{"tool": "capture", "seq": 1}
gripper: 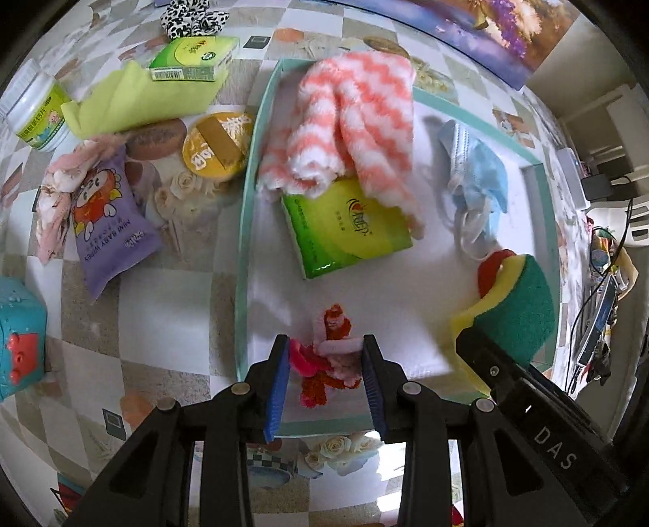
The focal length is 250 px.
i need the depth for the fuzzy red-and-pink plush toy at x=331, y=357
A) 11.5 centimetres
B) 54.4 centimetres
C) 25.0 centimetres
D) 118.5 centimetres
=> A
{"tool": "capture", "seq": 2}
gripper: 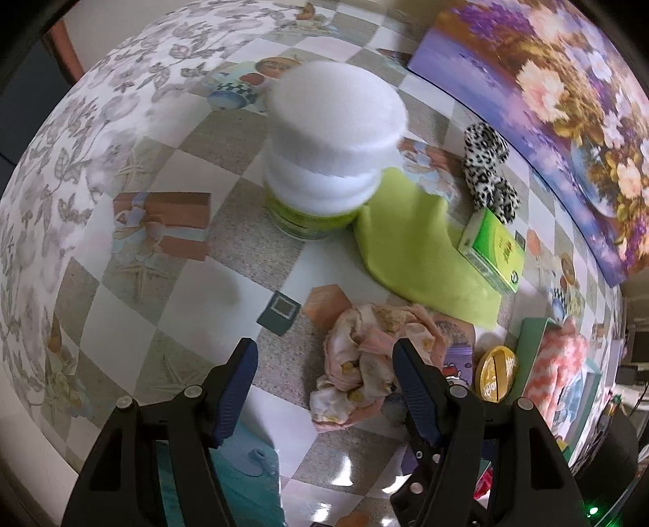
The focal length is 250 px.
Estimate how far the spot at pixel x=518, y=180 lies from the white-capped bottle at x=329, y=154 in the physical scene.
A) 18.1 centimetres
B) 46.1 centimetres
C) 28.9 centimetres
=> C
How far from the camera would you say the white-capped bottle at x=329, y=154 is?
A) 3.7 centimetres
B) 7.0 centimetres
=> B
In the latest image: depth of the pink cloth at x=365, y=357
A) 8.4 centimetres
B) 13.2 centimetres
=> B
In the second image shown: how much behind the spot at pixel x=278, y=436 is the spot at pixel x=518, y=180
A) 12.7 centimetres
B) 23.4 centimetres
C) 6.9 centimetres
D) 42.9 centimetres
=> C
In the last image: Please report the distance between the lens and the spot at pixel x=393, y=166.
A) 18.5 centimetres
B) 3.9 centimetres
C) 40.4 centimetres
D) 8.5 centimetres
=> A
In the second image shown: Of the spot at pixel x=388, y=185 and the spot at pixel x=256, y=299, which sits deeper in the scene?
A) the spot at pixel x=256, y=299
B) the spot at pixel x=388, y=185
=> B
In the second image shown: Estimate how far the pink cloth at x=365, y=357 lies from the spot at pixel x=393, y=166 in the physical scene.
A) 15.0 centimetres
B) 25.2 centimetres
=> A
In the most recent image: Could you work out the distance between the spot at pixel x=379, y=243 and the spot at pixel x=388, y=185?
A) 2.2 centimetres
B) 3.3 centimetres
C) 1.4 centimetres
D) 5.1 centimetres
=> D
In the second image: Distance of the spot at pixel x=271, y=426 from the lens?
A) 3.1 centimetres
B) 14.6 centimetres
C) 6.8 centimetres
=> B
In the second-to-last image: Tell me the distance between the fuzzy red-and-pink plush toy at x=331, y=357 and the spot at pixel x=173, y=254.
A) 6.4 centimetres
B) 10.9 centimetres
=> B
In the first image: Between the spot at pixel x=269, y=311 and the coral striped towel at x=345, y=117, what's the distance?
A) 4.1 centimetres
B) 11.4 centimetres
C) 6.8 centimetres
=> B
